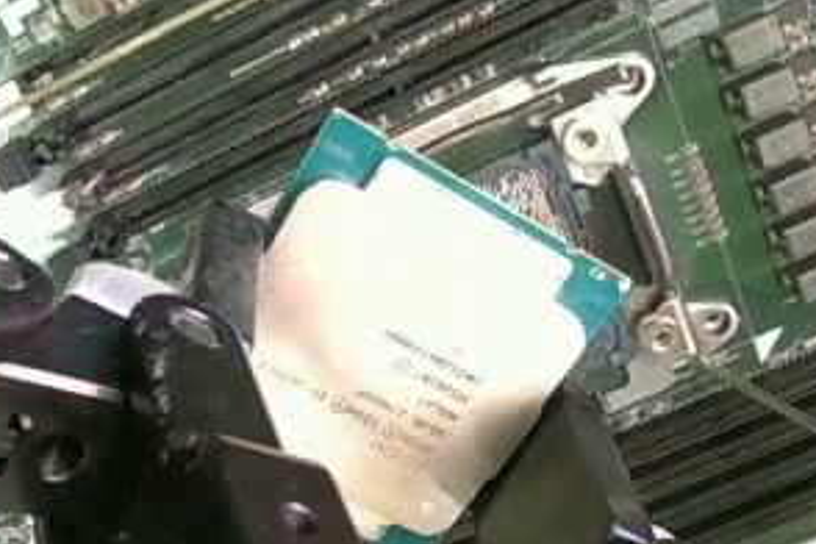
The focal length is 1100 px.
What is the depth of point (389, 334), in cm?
14.2
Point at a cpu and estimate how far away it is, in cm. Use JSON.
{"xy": [442, 345], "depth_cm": 14.3}
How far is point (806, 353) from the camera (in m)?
0.238
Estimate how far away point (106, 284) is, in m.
0.126
